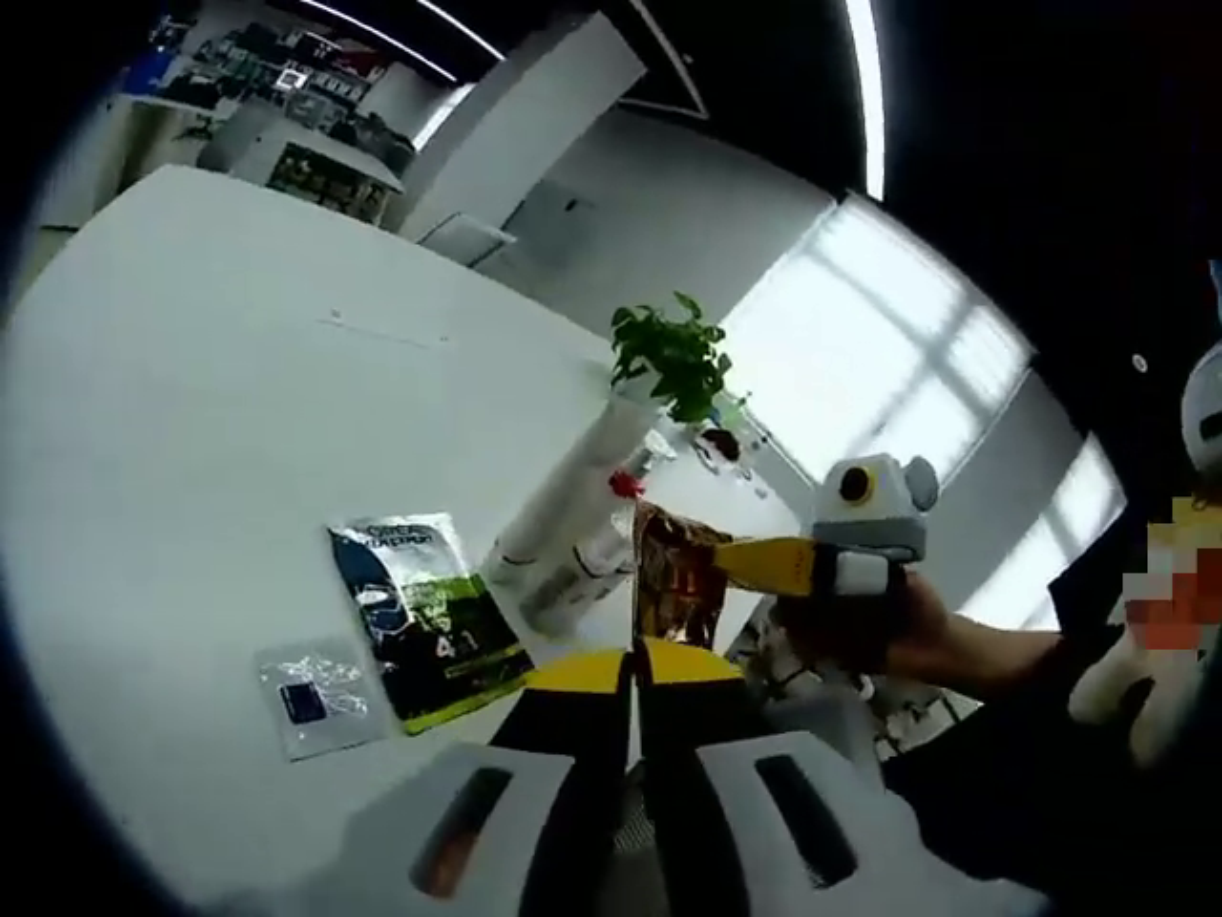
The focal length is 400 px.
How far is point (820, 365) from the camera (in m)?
2.297
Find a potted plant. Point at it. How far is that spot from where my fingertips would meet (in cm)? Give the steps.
Where the fingertips would meet: at (612, 613), depth ≈ 12.4 cm
Potted plant: at (673, 354), depth ≈ 100.1 cm
Ahead = object depth − fingertip depth = 100.1 − 12.4 = 87.7 cm
Right of the fingertips ≈ 13.7 cm
Down from the fingertips ≈ -31.3 cm
Distance = √(ahead² + right² + down²) = √(87.7² + 13.7² + (-31.3)²) = 94.1 cm
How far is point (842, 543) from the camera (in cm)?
23.2
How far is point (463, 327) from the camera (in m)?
0.704
